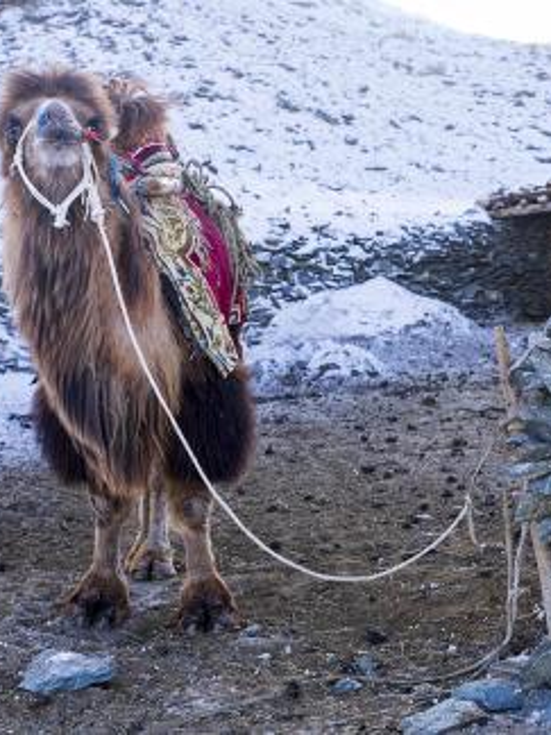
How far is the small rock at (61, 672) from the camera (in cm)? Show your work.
Endpoints: (20, 678), (115, 663)
Real size ~ 36.1 cm
Size in pixels = sqrt((115 - 20)**2 + (678 - 663)**2) = 96 px
Focal length ~ 1200 px
Distance from the camera = focal length * real size / size in pixels = 1200 * 36.1 / 96 = 451.2 cm
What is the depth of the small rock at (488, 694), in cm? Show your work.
Endpoints: (452, 694), (524, 694)
Real size ~ 24.5 cm
Size in pixels = 524 - 452 = 72 px
Distance from the camera = focal length * real size / size in pixels = 1200 * 24.5 / 72 = 408.3 cm
